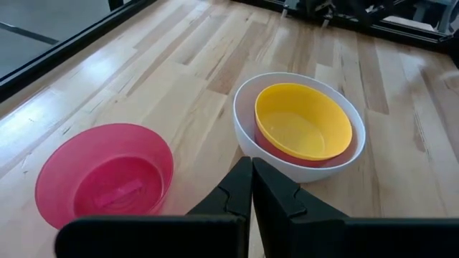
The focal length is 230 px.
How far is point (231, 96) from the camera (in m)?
0.387
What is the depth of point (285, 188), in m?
0.073
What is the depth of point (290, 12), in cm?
62.1
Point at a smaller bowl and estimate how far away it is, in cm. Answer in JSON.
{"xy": [303, 120], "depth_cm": 34.5}
